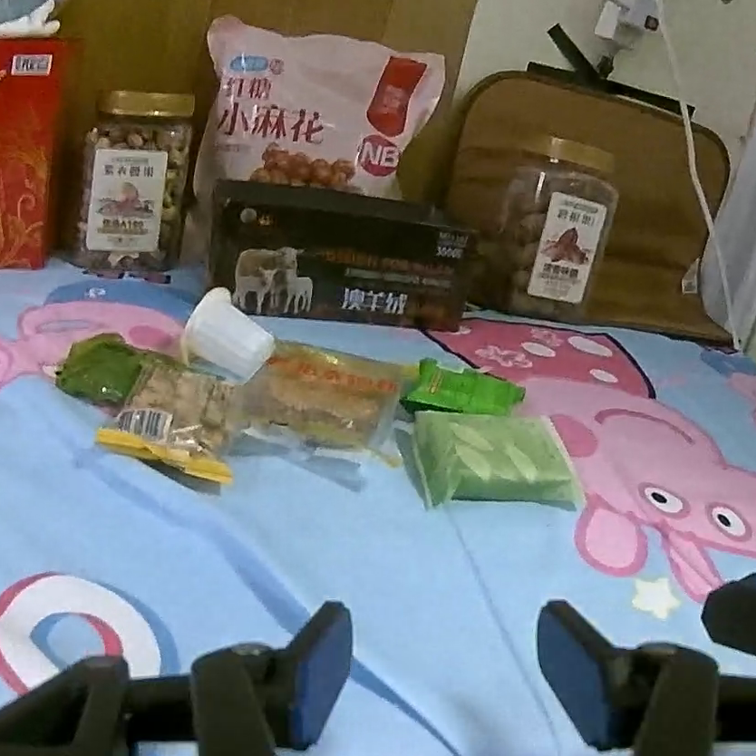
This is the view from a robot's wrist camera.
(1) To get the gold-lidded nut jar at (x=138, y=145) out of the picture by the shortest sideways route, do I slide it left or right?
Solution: left
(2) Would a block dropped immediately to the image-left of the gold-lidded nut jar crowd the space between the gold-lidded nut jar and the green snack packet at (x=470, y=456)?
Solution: no
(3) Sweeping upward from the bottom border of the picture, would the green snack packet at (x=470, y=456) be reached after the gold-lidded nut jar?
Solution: no
